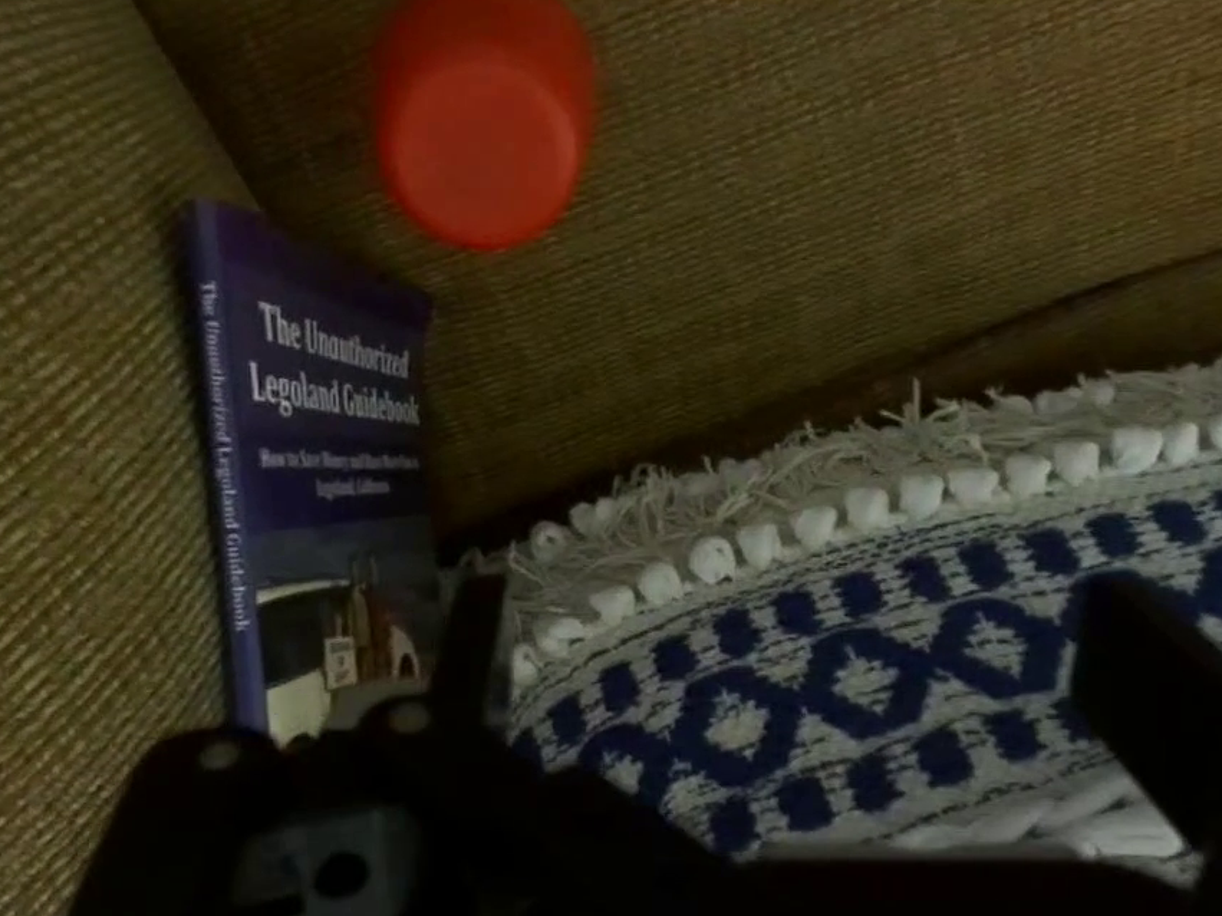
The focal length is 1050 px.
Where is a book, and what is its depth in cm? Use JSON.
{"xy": [312, 328], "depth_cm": 31.2}
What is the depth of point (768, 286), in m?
0.409
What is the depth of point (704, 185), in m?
0.384
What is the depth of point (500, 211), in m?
0.297
